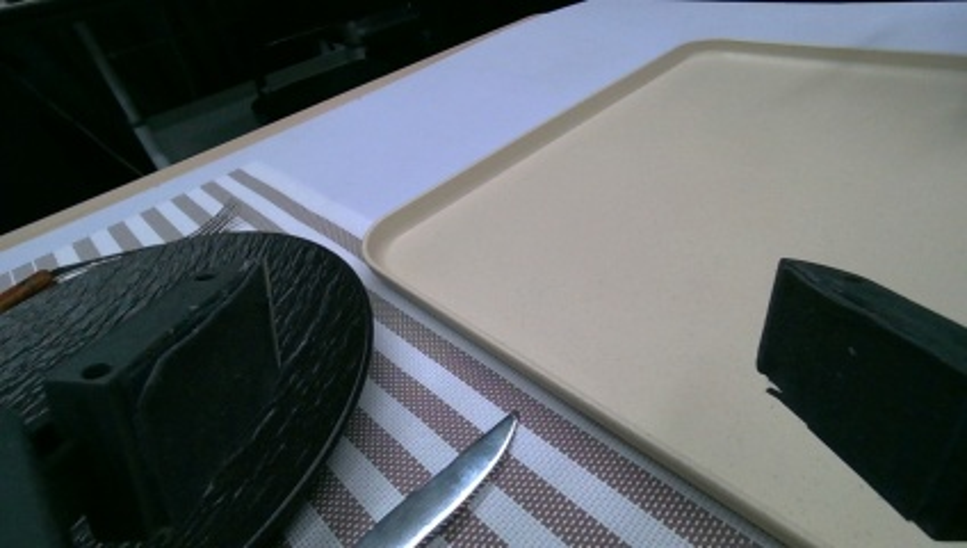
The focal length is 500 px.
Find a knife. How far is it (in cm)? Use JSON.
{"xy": [413, 519], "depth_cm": 15.3}
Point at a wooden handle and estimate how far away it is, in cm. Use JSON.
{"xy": [42, 279], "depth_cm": 26.0}
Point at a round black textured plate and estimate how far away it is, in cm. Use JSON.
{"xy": [320, 302], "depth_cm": 21.9}
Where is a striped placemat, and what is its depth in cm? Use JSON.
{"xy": [575, 494], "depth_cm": 15.3}
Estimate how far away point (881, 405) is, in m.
0.068
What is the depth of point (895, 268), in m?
0.209
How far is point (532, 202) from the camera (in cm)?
28.7
